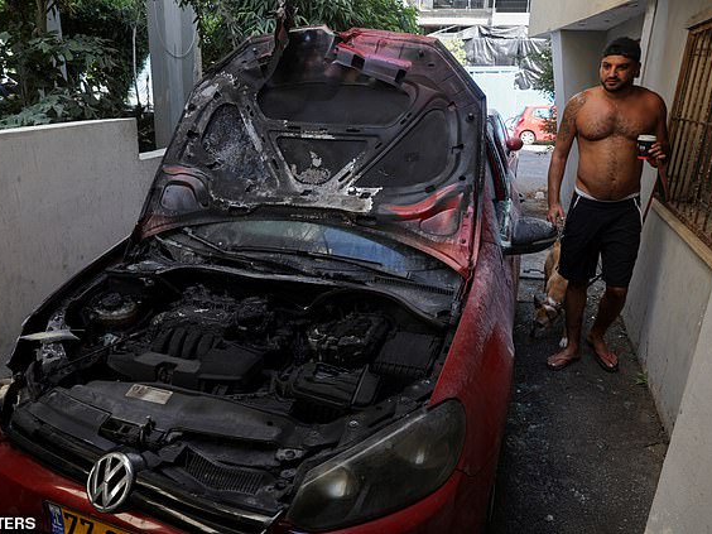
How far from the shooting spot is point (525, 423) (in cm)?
315

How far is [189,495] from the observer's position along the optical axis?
1511 millimetres

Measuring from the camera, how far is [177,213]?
9.04 ft

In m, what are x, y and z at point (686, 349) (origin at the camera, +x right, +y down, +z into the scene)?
(1.72, 0.43, 3.00)

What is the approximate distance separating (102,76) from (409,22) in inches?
198

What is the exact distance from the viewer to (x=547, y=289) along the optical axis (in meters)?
4.27

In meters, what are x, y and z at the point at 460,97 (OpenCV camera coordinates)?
(0.50, -0.81, 2.72)

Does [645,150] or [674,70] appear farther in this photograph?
[674,70]

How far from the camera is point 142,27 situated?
831 centimetres

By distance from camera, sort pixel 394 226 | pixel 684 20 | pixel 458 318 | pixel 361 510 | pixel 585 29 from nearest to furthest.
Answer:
1. pixel 361 510
2. pixel 458 318
3. pixel 394 226
4. pixel 684 20
5. pixel 585 29

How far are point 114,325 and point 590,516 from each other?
86.4 inches

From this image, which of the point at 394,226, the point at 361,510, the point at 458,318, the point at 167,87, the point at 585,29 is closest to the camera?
the point at 361,510

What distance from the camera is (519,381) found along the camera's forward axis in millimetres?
3611

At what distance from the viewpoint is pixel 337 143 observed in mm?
2784

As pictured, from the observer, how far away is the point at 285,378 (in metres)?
2.04

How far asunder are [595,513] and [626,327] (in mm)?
2176

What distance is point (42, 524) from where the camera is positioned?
1.67 meters

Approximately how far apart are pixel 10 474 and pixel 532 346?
10.9 ft

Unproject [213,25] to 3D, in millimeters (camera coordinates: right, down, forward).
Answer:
(-1686, -2860, 6675)

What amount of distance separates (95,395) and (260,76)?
1.82 metres

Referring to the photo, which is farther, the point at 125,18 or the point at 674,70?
the point at 125,18

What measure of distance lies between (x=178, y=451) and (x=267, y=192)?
137 cm

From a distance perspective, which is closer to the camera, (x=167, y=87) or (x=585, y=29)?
(x=167, y=87)
